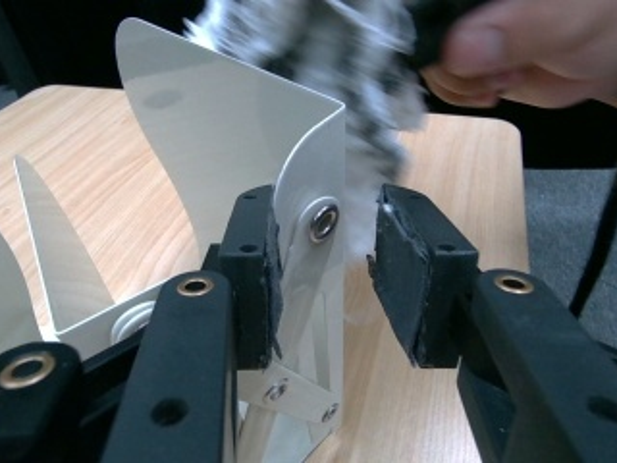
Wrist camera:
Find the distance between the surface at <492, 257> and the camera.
Roughly 28.0 centimeters.
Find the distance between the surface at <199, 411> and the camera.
Roughly 5.0 centimeters.
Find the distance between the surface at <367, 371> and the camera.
Roughly 23.0 centimeters.
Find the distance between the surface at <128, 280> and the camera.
Roughly 29.1 centimeters.
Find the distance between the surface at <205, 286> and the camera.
Roughly 7.4 centimeters.
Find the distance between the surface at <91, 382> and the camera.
Roughly 6.6 centimeters.
